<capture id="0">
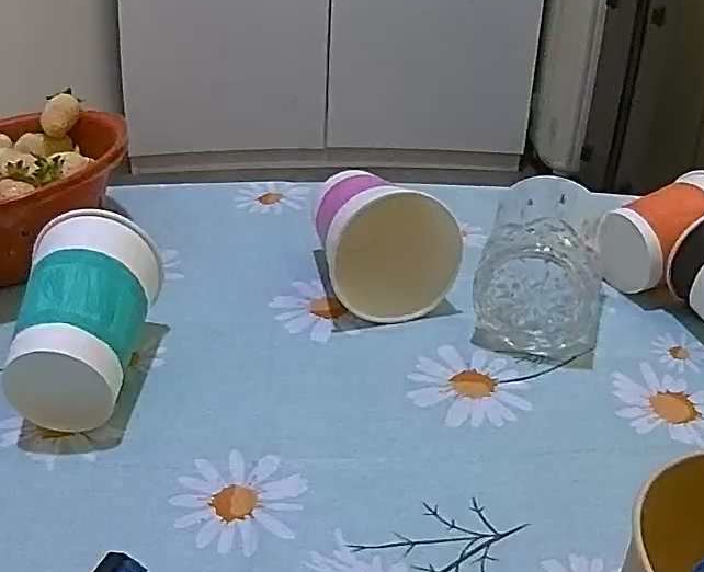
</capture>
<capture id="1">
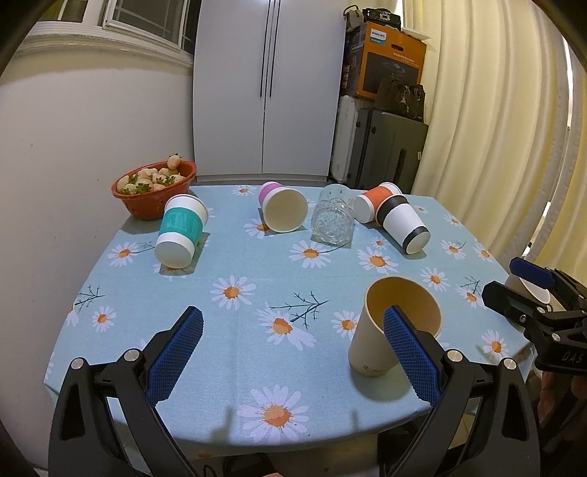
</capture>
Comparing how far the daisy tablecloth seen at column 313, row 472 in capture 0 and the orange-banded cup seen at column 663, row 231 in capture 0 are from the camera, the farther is the orange-banded cup.
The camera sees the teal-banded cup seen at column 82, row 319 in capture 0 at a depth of 0.282m.
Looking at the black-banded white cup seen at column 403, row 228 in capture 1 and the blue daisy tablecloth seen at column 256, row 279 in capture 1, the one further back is the black-banded white cup.
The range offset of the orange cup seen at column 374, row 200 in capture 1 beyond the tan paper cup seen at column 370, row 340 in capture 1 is 0.239m.
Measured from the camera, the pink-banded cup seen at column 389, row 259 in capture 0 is 0.362m away.
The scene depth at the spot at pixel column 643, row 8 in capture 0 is 1.129m.
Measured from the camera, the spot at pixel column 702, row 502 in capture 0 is 0.173m away.
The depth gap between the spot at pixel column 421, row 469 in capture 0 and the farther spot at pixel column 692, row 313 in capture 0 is 0.112m.
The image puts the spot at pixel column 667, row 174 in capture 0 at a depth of 1.190m.
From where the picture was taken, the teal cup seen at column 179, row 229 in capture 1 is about 0.270m away.
